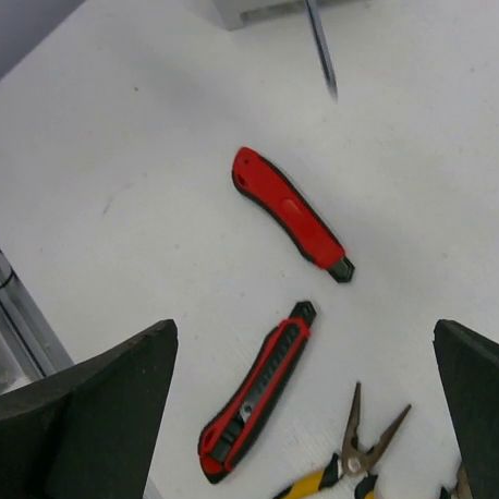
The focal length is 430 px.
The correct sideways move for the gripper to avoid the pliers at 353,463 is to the left.
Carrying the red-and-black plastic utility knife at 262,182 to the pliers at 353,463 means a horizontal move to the right in the frame.
